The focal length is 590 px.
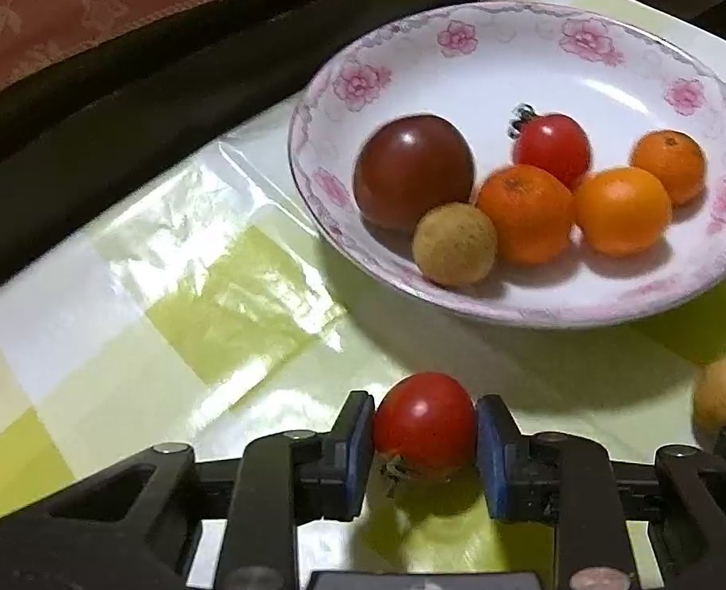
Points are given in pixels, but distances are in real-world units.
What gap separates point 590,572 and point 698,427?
0.123 m

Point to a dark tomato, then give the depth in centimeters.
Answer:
(413, 171), 18.8 centimeters

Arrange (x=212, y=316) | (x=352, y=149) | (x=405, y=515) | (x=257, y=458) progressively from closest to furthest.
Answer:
(x=257, y=458)
(x=405, y=515)
(x=212, y=316)
(x=352, y=149)

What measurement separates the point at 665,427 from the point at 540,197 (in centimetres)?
8.5

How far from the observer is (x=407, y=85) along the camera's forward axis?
257mm

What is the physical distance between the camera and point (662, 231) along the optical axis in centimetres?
18.5

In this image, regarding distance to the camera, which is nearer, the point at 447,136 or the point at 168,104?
the point at 447,136

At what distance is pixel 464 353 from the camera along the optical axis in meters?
0.190

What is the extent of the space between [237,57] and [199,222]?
0.080 metres

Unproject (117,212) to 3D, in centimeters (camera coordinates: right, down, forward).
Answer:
(-10.6, -3.4, 23.6)

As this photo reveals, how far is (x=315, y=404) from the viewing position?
0.186 m

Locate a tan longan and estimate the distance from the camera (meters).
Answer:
(454,244), 0.175 meters

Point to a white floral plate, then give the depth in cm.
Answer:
(587,311), 16.4 cm

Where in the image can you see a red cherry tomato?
(424, 422)

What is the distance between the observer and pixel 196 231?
0.752 feet

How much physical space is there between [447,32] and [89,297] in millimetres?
200

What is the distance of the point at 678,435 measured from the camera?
0.162 meters

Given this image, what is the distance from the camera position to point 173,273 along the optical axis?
0.720ft

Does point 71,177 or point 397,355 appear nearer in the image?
point 397,355

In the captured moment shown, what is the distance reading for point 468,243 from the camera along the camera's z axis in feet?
0.576

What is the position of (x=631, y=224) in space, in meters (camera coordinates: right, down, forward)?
(0.088, -0.023, 0.180)
